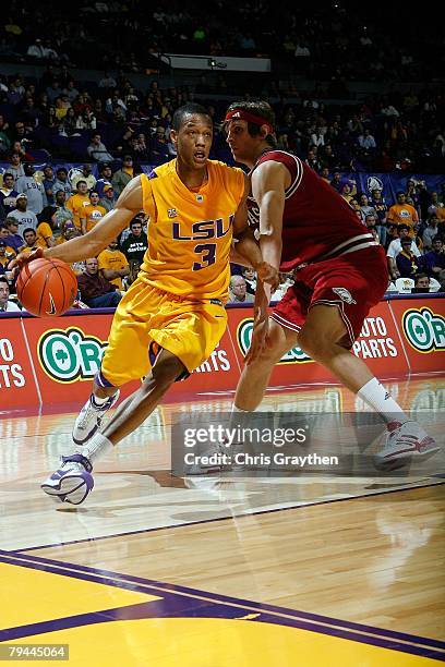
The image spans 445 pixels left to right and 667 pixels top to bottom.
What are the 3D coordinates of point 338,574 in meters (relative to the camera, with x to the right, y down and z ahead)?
(0.43, 0.90, 3.97)

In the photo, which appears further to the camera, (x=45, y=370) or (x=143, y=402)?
(x=45, y=370)

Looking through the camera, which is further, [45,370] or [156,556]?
[45,370]

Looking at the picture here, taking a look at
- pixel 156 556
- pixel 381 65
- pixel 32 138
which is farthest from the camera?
pixel 381 65

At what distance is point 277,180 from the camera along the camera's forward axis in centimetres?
599

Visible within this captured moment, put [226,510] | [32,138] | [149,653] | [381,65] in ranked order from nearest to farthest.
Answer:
[149,653] → [226,510] → [32,138] → [381,65]

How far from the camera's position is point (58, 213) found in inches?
595

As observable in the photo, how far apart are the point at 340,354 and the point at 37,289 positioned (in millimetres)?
1753

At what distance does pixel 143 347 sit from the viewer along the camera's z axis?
5.76 metres

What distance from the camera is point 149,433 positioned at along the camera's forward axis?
8281mm

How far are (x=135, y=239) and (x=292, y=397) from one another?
4.46 m

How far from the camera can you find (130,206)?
18.6 feet

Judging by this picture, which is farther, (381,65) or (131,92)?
(381,65)

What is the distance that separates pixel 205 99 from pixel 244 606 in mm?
21222

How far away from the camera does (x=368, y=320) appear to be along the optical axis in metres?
12.8

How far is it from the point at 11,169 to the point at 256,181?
1050 centimetres

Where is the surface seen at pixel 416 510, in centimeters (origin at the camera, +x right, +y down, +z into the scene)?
(93, 85, 516)

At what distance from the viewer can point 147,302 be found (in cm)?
581

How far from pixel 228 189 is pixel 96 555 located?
2.38 metres

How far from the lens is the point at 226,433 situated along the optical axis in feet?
21.8

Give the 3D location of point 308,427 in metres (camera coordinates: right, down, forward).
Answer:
(0.66, 0.72, 8.19)

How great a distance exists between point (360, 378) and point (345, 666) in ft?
10.7

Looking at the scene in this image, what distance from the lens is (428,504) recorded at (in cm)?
530
